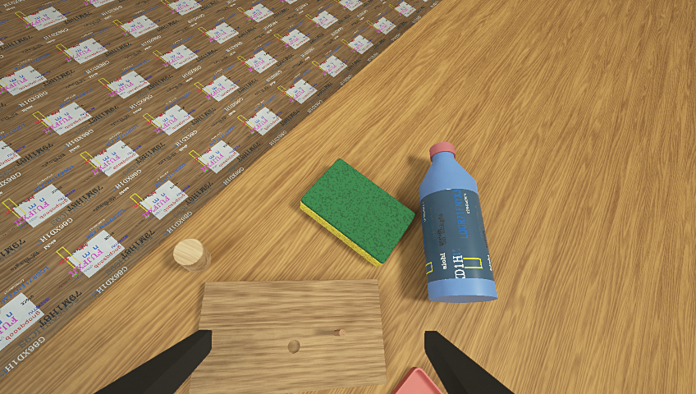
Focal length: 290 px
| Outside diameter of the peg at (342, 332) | 0.5cm |
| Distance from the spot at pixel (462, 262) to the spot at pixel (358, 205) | 11.9cm |
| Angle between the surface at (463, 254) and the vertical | 70 deg |
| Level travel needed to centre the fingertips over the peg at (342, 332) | 3.3cm |
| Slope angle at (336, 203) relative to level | 0 deg |
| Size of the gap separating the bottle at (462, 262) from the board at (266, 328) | 5.0cm |
